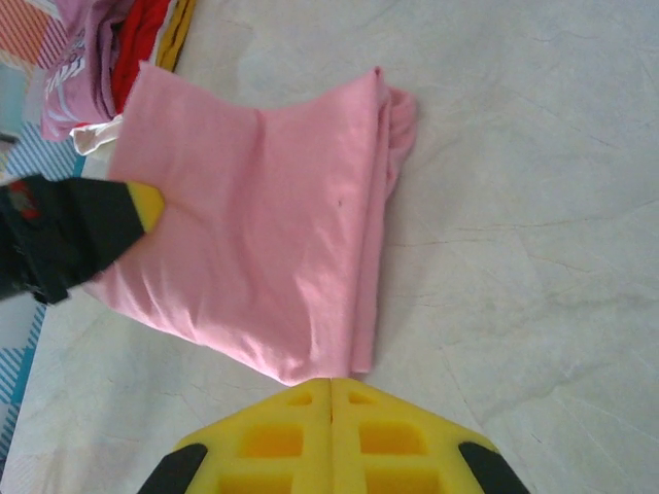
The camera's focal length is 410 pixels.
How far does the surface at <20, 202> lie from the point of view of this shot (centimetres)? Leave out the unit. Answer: 20.0
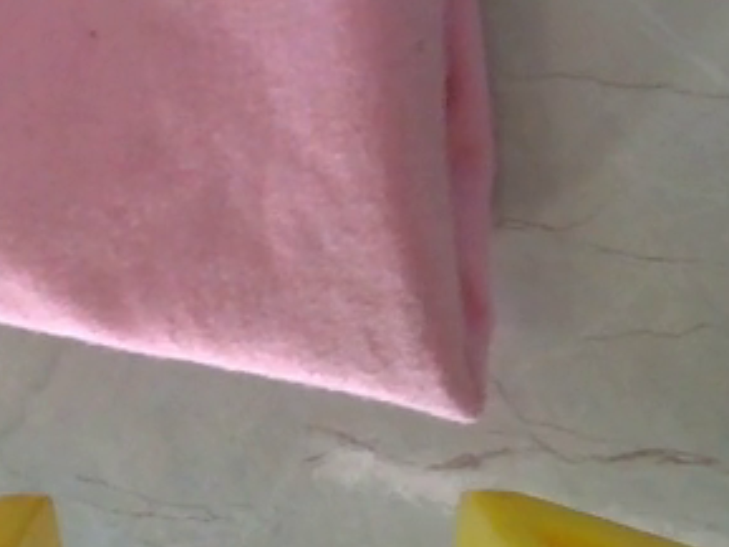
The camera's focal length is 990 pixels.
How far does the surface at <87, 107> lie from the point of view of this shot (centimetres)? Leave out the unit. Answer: 12.9
